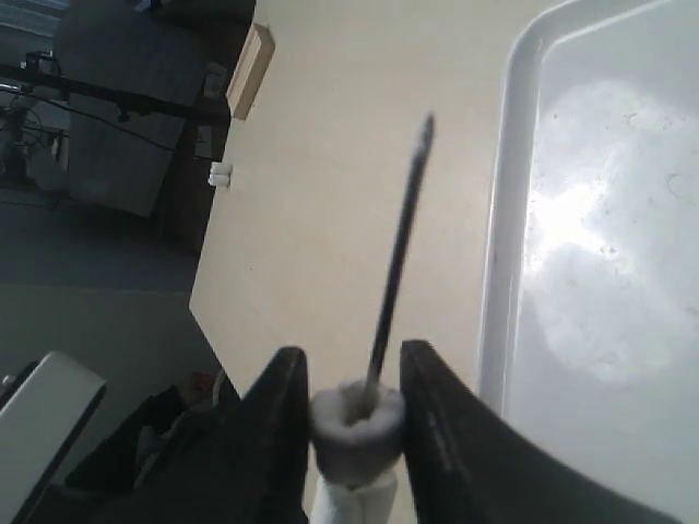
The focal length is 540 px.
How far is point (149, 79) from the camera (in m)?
1.608
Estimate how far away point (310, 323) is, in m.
0.480
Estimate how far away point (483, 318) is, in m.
0.291
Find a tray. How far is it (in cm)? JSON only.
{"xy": [591, 330], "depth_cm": 24.3}
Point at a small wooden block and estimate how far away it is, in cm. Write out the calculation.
Pixel: (258, 49)
Edges: (233, 117), (266, 28)
Size in pixels = sqrt((266 - 233)**2 + (117 - 28)**2) = 95 px
Physical size ~ 11.8 cm
Depth = focal length * physical size / size in pixels = 540 * 11.8 / 95 = 67.1 cm
